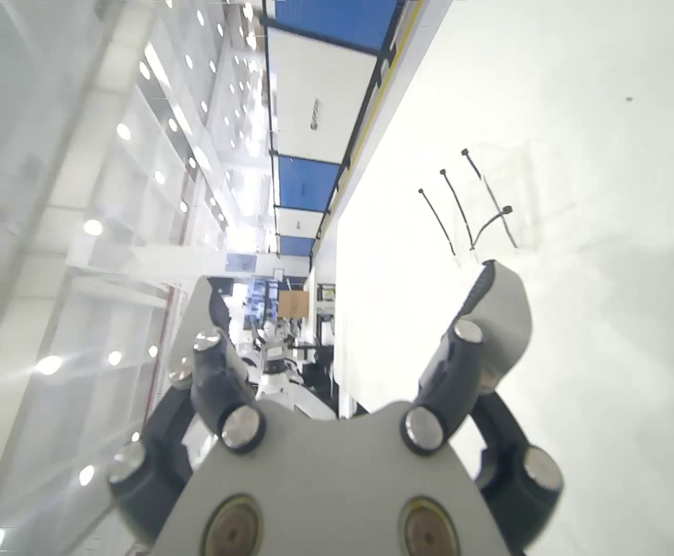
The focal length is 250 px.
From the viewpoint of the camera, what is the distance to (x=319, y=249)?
5.065 metres

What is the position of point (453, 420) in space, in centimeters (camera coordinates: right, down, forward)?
(2.9, 4.1, 6.2)

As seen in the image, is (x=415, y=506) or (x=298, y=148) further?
(x=298, y=148)

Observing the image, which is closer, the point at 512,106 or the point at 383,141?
the point at 512,106

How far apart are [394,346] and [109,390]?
566.8cm

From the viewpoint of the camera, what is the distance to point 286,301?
2065 millimetres

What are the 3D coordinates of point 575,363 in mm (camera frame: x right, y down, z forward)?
(159, 67, 162)

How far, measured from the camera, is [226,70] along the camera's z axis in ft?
16.847

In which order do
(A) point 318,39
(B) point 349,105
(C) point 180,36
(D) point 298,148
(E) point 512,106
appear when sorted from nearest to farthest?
(E) point 512,106 < (A) point 318,39 < (B) point 349,105 < (D) point 298,148 < (C) point 180,36

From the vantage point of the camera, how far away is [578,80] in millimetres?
176

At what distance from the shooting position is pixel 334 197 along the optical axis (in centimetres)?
393.6

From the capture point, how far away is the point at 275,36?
1.920 meters

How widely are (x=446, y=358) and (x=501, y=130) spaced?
26.5cm

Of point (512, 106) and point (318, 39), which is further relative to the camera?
point (318, 39)

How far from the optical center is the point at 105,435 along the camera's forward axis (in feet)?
12.290

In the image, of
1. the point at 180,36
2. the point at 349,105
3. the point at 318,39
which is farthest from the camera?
the point at 180,36

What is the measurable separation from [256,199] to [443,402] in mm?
6353

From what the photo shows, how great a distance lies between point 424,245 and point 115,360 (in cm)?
576.0

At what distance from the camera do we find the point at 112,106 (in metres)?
3.435

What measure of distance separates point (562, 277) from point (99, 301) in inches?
216.87

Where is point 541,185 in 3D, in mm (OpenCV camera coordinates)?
(165, -66, 197)

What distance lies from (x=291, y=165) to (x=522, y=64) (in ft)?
11.286

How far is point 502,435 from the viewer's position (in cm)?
7.4
